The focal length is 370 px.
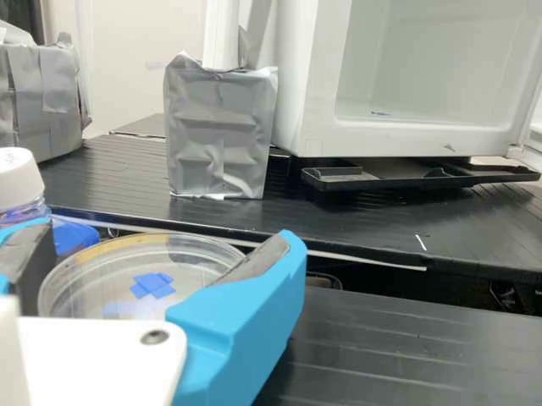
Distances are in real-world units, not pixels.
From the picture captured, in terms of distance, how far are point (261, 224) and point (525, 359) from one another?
18.9 cm

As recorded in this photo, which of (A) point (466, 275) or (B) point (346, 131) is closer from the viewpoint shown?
(A) point (466, 275)

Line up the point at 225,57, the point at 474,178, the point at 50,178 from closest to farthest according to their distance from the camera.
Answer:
the point at 225,57 → the point at 50,178 → the point at 474,178

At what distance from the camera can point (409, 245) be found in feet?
0.93

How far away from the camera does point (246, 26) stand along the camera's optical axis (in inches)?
16.44

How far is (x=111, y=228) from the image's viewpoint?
302 millimetres

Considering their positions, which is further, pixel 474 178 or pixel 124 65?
pixel 124 65

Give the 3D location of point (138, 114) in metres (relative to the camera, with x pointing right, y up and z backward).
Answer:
(-0.421, 0.273, -1.148)

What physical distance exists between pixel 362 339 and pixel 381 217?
172 mm

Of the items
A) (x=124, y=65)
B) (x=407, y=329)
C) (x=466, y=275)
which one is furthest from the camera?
(x=124, y=65)

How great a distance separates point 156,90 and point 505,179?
3.196 feet

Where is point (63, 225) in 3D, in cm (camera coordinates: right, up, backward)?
(-15.2, -1.6, -26.8)

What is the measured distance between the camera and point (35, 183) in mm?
244

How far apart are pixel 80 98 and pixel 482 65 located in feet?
1.68

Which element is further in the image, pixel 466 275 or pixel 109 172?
pixel 109 172

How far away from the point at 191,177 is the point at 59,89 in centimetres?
19.3

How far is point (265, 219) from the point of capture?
12.25 inches

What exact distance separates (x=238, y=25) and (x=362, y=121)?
5.88 inches

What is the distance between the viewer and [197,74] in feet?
1.01

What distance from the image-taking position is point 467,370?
167 mm

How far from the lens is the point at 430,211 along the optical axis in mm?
356

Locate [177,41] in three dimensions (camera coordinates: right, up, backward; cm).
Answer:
(-27.6, 46.1, -105.9)

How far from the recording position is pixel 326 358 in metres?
0.17
